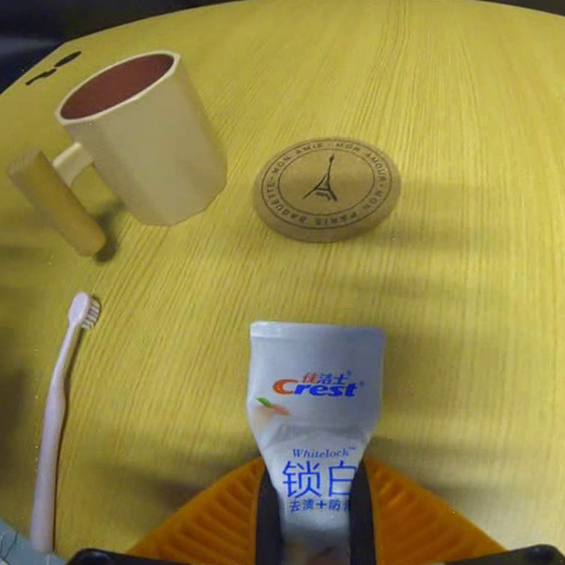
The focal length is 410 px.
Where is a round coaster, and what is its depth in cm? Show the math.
Location: (327, 187)
Edges: (254, 189), (399, 189)
Span in pixels = 399 − 254 = 145 px
Actual span ≈ 9.5 cm
Depth = focal length × actual span ÷ span in pixels = 410 × 9.5 ÷ 145 = 26.9 cm
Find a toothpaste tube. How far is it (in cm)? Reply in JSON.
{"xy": [315, 361], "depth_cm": 14.2}
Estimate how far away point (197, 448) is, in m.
0.187
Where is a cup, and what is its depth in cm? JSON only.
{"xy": [130, 115], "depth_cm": 18.4}
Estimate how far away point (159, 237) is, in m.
0.262
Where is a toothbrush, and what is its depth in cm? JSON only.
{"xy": [86, 307], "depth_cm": 22.9}
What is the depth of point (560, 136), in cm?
24.7
